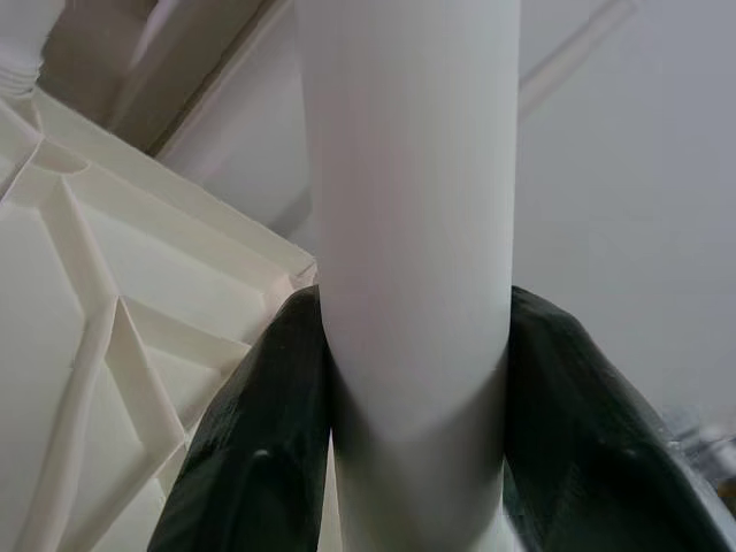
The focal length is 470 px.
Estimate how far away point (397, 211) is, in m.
0.062
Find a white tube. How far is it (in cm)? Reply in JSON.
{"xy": [412, 79], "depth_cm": 5.9}
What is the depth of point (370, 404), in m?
0.069
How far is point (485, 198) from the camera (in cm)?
6.5
